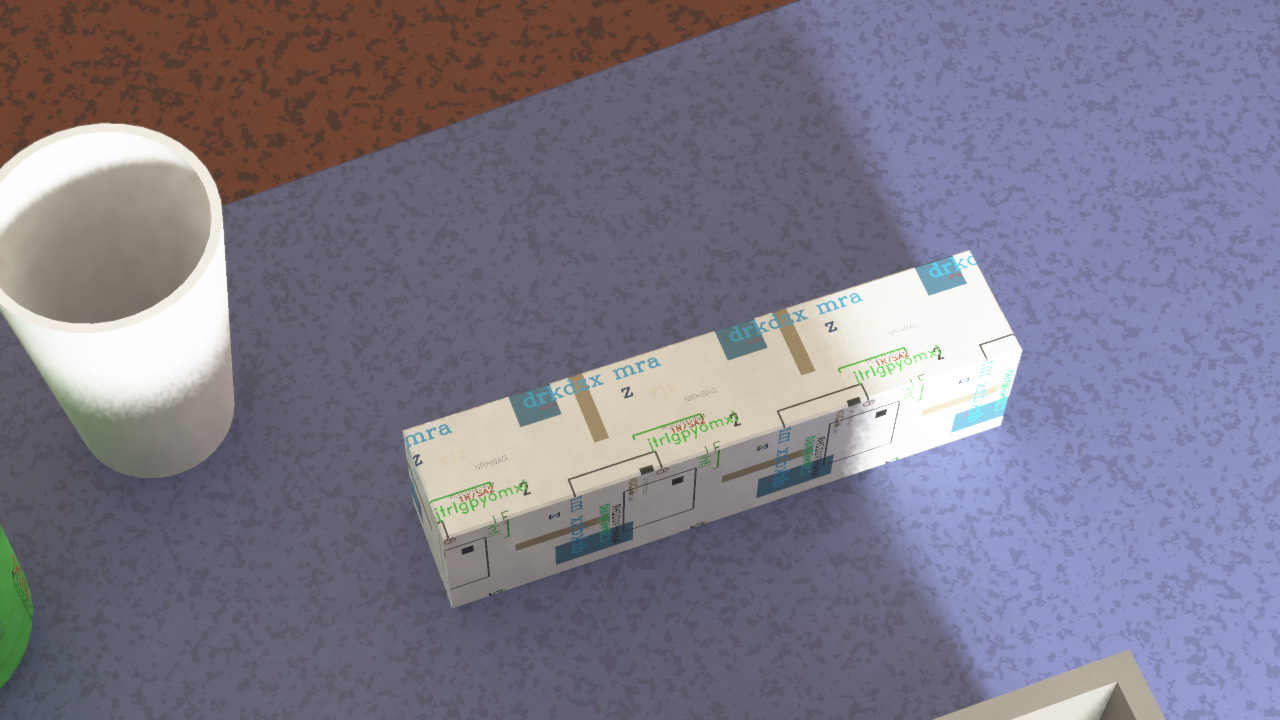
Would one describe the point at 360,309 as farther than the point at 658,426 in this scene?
Yes

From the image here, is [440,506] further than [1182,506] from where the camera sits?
No

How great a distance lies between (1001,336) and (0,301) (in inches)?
11.33

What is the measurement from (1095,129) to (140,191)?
0.320 metres

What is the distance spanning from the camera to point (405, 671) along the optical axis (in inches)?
28.94

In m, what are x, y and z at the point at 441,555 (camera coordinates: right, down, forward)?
(-0.058, 0.057, 0.725)

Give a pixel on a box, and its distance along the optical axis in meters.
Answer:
[710,426], 0.722 meters

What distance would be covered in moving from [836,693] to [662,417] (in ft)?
0.318

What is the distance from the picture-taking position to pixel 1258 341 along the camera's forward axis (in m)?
0.795

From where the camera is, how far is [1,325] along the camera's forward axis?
0.792 metres

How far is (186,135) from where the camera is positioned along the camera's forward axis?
5.319 ft

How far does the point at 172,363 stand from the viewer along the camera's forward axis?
27.63 inches

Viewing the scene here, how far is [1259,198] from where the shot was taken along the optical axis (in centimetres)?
82.2

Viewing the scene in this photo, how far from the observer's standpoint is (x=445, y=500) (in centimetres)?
70.9

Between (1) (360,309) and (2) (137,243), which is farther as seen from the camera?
(1) (360,309)

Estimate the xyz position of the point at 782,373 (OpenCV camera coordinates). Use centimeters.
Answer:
(4.2, 0.4, 73.1)

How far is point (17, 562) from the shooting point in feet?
2.388

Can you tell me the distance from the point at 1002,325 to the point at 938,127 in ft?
0.383
